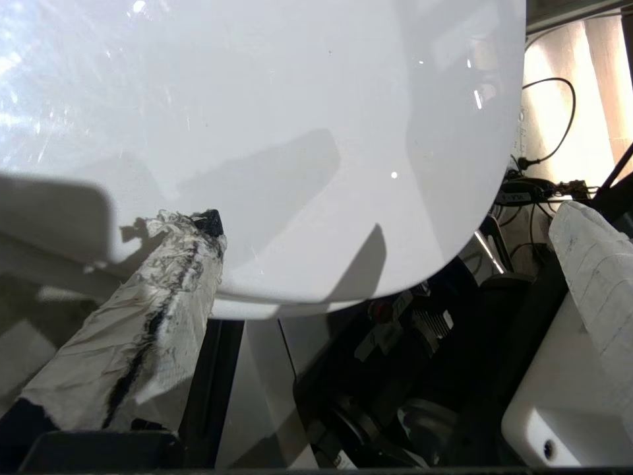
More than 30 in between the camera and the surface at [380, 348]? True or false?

false

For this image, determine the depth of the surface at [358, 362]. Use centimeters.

44.3 cm

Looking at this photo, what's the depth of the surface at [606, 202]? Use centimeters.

40.3 cm

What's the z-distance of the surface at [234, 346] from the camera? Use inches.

13.9 in

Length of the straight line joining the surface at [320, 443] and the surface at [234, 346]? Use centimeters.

15.6 cm

